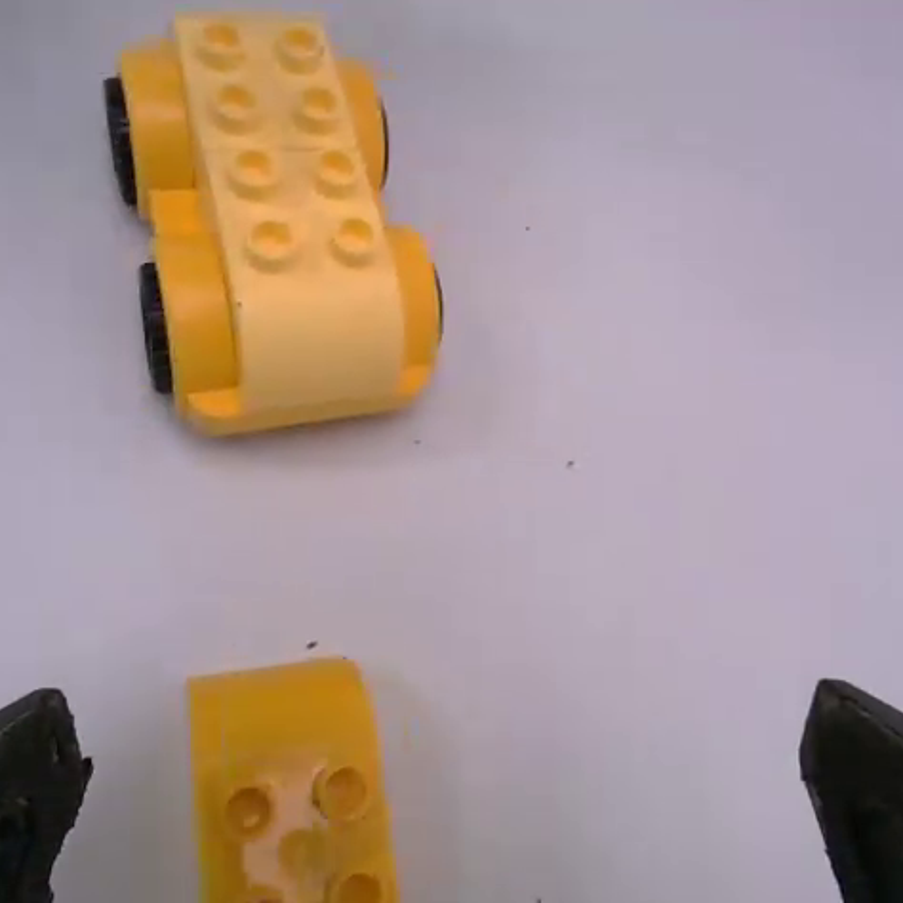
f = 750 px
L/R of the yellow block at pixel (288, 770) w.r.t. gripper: left
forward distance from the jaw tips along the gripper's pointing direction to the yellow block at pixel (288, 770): 17 mm
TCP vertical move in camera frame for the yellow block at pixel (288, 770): down
